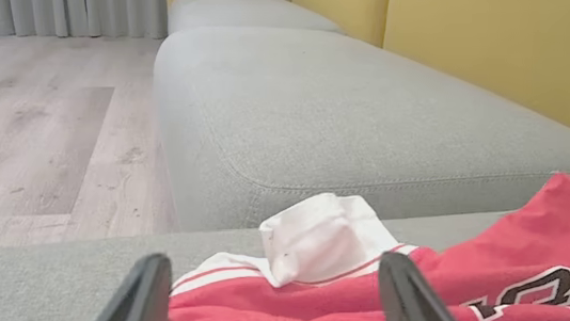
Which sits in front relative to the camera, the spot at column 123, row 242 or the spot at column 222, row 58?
the spot at column 123, row 242
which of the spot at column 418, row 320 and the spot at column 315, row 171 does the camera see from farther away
the spot at column 315, row 171
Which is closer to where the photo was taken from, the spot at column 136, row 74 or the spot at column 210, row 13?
the spot at column 210, row 13
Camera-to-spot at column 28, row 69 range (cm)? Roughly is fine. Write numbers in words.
two hundred forty-seven centimetres
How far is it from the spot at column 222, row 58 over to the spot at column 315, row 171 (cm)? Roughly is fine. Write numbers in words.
fifty-five centimetres
